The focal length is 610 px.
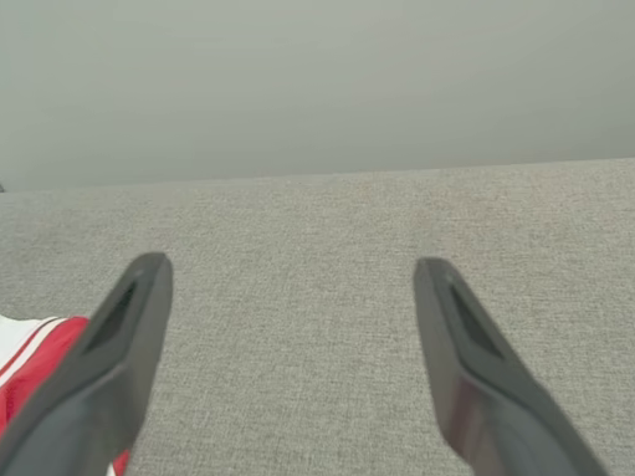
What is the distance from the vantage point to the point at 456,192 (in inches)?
16.66

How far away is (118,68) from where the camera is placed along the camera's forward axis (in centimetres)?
69.2

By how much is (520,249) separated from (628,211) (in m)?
0.07

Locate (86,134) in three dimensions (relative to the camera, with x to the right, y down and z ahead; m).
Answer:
(-0.301, -0.134, 0.767)

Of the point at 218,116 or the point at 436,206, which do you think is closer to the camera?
the point at 436,206

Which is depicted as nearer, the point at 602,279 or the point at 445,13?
the point at 602,279

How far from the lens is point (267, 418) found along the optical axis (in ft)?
0.93

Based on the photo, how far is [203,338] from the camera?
32.8 centimetres

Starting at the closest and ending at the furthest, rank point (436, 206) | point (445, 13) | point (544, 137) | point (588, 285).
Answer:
point (588, 285) → point (436, 206) → point (445, 13) → point (544, 137)

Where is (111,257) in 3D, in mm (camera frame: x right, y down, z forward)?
(-142, 14, 410)

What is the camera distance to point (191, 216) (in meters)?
0.44

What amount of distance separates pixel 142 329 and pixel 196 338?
0.25m

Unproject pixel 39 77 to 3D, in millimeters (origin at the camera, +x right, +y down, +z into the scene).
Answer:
(-347, -200, 727)

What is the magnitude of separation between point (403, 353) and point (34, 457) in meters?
0.25

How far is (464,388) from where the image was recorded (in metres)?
0.09

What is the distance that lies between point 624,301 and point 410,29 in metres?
0.37

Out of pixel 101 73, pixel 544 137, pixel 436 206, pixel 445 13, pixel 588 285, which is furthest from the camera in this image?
pixel 101 73

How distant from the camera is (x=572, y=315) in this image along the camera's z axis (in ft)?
1.01

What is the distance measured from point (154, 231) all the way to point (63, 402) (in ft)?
1.21

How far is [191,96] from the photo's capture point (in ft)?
2.28

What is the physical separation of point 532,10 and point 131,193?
0.40 metres

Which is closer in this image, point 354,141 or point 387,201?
point 387,201

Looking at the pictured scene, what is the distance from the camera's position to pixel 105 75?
0.70 m
